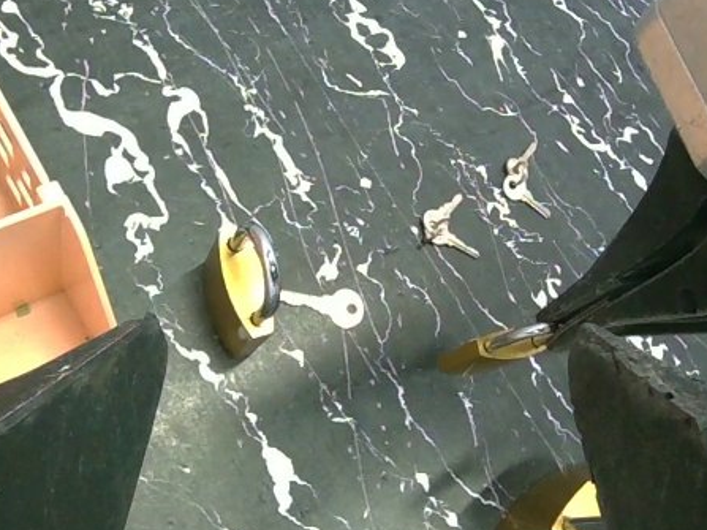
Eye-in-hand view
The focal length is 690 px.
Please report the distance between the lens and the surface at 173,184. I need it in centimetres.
Approximately 32.7 centimetres.
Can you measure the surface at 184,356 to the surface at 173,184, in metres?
Best guess: 0.083 metres.
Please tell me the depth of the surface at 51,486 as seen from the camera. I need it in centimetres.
It's about 10.1 centimetres away.
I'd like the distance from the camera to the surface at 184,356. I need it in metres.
0.301 metres.
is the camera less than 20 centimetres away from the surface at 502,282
no
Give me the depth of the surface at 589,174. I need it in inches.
Around 16.9 inches.
